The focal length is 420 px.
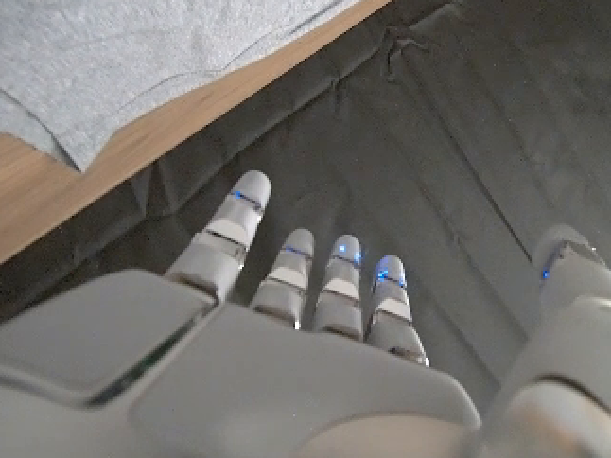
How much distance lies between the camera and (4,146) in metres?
0.338

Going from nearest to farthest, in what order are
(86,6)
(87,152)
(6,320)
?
1. (86,6)
2. (87,152)
3. (6,320)

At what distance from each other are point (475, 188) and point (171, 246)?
17.56 inches

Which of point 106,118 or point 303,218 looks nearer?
point 106,118

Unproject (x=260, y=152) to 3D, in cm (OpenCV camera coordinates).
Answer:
(-5.6, -9.7, 59.2)

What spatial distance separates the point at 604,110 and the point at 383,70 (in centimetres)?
42.3

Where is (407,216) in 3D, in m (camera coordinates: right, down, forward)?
(0.156, -0.017, 0.608)

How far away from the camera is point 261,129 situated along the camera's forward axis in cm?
59.5

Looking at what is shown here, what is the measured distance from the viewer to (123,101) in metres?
0.361

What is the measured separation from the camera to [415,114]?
0.623m

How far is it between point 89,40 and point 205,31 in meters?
0.091

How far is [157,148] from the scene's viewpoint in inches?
21.29

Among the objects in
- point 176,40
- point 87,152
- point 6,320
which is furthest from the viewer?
point 6,320

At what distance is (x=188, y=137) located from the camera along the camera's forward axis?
57.3 centimetres

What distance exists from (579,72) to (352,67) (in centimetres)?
42.1

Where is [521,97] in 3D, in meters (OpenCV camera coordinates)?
(0.365, -0.206, 0.653)

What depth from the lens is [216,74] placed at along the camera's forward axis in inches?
16.21

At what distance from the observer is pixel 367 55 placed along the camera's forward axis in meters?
0.624

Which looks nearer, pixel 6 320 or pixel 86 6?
pixel 86 6

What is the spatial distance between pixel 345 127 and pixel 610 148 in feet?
1.612

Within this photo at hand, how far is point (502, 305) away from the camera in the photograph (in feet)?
2.029

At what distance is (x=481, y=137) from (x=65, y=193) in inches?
21.95

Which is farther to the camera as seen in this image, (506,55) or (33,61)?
(506,55)
